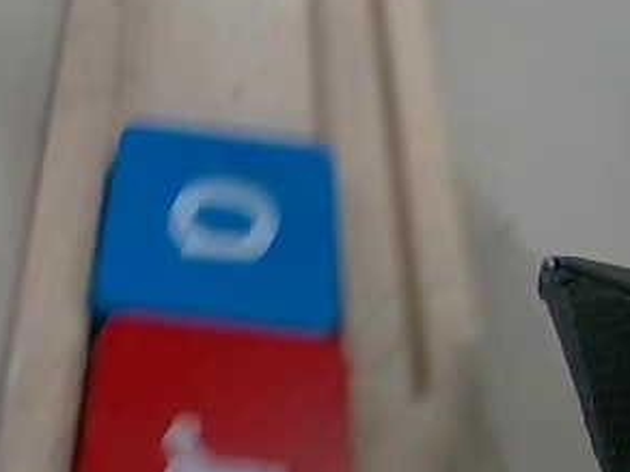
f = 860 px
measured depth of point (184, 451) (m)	0.096
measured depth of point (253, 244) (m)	0.114
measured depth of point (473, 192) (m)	0.141
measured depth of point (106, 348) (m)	0.101
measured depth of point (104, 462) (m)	0.093
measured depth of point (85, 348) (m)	0.109
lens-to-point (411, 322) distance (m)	0.125
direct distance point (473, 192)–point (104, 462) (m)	0.076
